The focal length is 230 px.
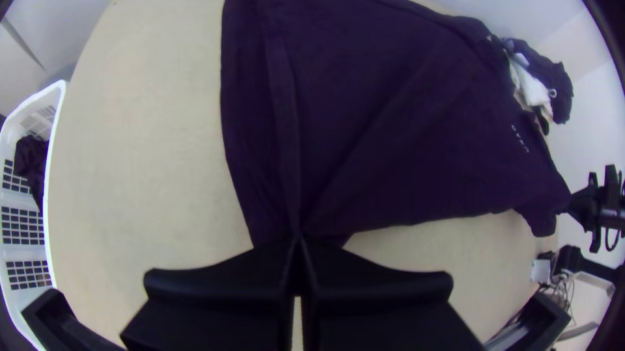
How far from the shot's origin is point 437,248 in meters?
0.234

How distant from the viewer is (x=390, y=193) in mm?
226

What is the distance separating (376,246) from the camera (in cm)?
22.2

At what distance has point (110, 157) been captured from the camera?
19.6 cm

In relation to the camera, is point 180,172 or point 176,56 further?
point 176,56

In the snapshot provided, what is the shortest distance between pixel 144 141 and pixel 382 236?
0.283m

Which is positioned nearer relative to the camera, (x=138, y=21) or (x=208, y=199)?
(x=208, y=199)

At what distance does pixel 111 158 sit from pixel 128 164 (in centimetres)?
3.2

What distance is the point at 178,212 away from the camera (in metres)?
0.200

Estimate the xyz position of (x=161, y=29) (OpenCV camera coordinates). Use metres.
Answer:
(-0.201, -0.223, 0.232)

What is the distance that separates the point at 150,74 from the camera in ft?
0.720

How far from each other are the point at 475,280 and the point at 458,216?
12.1cm

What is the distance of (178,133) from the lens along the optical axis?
213mm

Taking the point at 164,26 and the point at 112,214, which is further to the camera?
the point at 164,26

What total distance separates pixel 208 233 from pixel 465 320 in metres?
0.390

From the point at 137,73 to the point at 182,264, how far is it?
246mm

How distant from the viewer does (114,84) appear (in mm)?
210

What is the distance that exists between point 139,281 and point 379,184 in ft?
0.921

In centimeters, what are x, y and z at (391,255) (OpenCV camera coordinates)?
(10.5, 8.5, 22.4)

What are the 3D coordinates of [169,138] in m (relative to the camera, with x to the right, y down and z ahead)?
(-0.136, -0.044, 0.211)

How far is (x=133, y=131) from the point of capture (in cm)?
20.5
